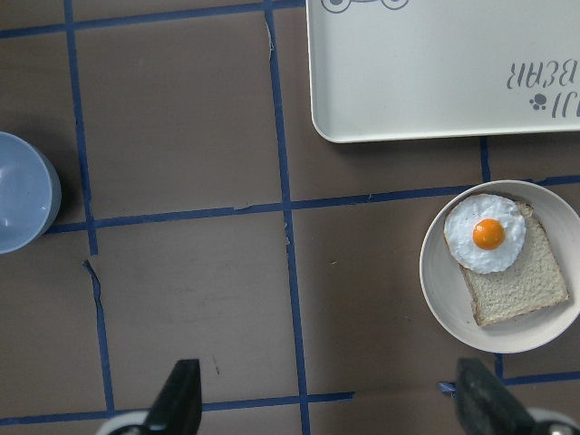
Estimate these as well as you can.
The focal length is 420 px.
Along the tool axis, the bread sits beyond the tool tip by 32.1 centimetres.
Between the plate at (528, 331) and the egg, the end effector is closest to the egg.
Centering the tool tip on the bread calls for a sideways translation of 25.9 centimetres to the right.
